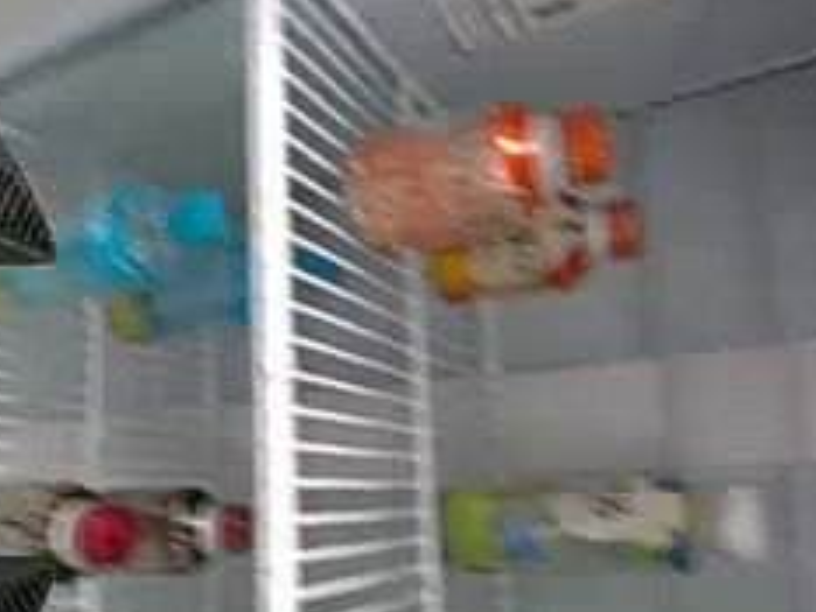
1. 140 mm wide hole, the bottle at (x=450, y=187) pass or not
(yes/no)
yes
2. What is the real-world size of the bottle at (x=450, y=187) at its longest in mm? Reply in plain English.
I'd guess 131 mm.
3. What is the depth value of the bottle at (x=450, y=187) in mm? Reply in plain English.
Estimated at 380 mm.
